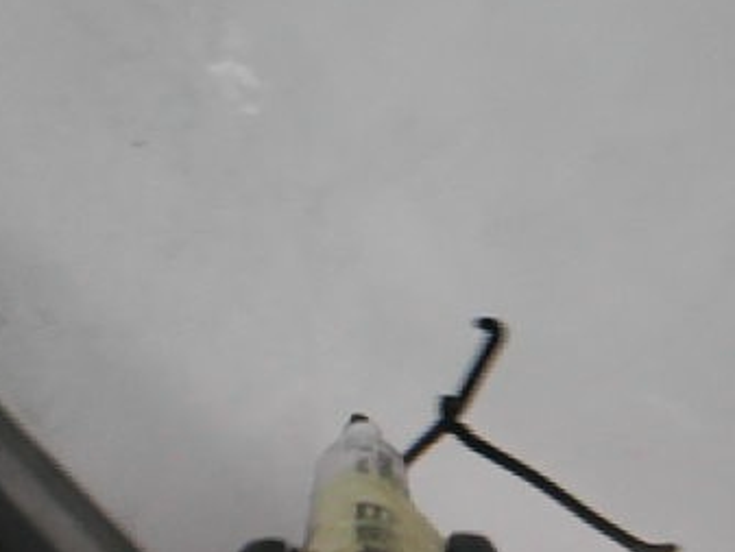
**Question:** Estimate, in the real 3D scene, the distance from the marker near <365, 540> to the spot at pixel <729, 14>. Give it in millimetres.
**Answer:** Around 156 millimetres.

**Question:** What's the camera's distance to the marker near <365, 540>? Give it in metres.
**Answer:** Around 0.129 metres.

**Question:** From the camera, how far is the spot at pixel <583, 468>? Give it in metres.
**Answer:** Around 0.242 metres.

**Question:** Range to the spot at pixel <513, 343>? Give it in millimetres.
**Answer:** Around 251 millimetres.

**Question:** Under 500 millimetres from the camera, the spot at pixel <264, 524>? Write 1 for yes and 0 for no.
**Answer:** 1

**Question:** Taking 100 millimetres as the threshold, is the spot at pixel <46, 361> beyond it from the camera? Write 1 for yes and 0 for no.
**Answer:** 1

